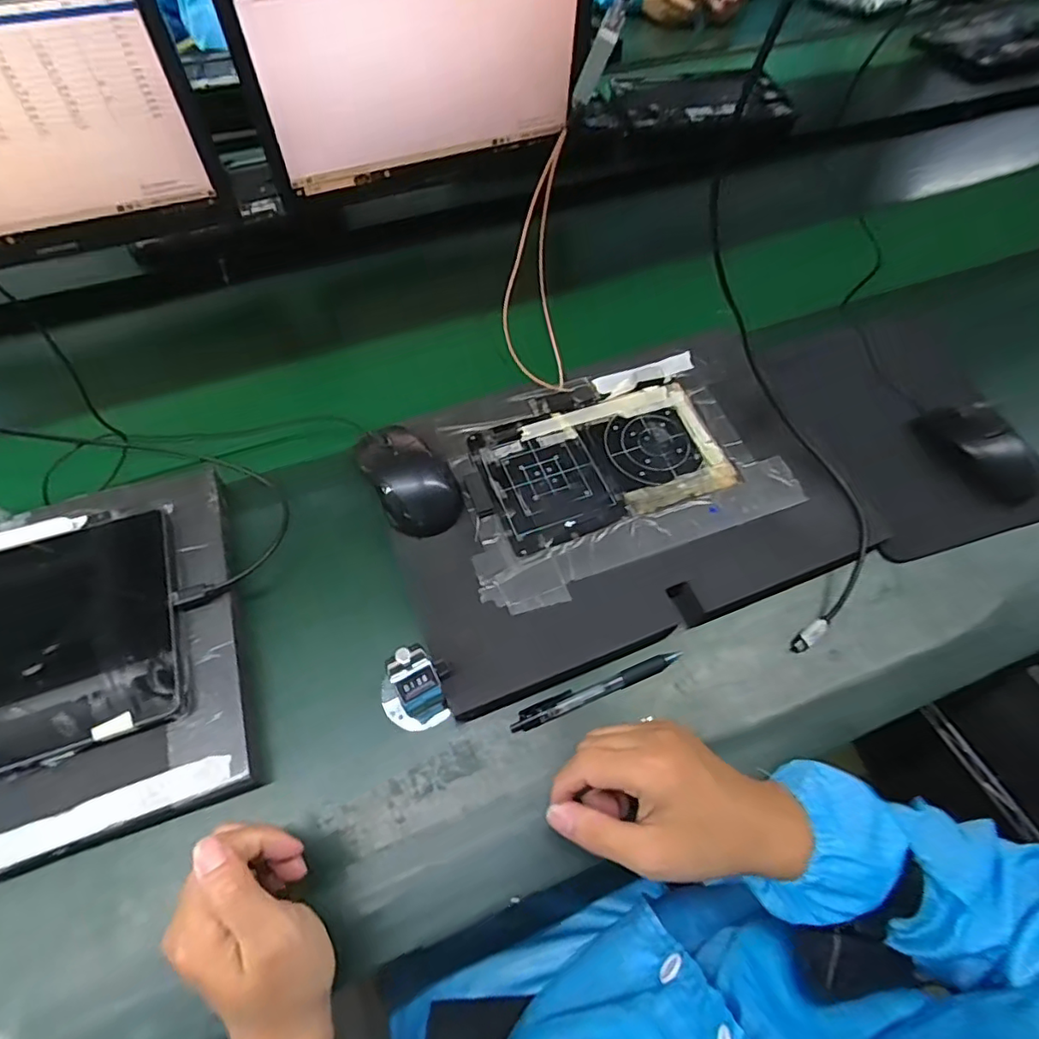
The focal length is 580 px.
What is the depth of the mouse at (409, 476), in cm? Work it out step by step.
Opposite edges: (383, 428), (441, 534)
True size ≈ 10.1 cm
Apparent size = √((441 − 383)² + (534 − 428)²) = 121 px
Depth = focal length × true size / apparent size = 580 × 10.1 / 121 = 48.4 cm
